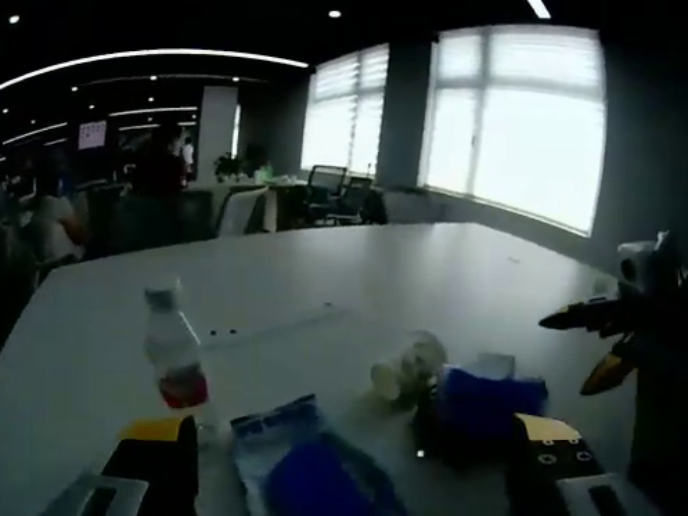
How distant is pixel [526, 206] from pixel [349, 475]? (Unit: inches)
85.0 in
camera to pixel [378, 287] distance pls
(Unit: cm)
61.4 cm
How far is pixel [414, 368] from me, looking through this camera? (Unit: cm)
31.8 cm
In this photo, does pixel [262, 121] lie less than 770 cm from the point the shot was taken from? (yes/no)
yes
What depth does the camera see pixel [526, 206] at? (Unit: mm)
1822 mm
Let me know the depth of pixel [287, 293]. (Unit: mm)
573 mm
